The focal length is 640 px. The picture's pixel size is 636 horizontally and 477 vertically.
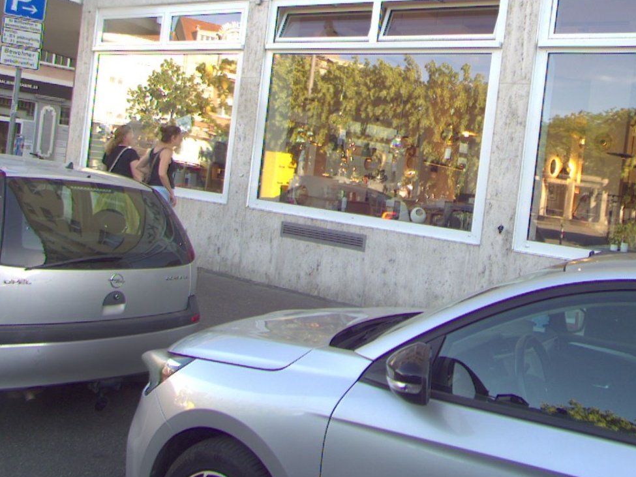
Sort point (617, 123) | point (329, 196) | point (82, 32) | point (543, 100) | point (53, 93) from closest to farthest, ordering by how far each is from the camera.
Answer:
point (543, 100) → point (329, 196) → point (617, 123) → point (82, 32) → point (53, 93)

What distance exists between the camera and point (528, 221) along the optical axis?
619cm

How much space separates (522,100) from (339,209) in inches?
147

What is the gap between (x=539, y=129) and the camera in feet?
20.0

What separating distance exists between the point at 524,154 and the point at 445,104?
620 centimetres

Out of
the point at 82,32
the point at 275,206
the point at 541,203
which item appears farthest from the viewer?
the point at 82,32

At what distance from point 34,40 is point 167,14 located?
2.09m

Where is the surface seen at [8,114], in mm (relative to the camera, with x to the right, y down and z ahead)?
(-11929, -4703, 26656)

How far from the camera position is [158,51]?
31.1 feet

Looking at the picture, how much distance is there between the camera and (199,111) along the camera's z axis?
15.6m

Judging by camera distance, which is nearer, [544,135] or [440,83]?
[544,135]

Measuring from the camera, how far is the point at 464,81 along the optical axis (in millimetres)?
11322

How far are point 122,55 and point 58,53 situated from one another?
25.1 feet

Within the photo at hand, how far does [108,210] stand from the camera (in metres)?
4.01

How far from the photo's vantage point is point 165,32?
946 centimetres

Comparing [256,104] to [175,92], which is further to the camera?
[175,92]

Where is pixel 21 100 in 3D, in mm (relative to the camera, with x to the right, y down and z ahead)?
(-11401, -5239, 26470)

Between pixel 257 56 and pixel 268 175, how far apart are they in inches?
58.4

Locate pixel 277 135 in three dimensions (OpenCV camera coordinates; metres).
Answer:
(-0.51, -1.32, 8.61)

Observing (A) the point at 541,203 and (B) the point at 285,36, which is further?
(B) the point at 285,36

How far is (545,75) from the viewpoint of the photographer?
6.02 metres

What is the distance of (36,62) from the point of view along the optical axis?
26.1 ft

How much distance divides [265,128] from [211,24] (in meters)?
4.97
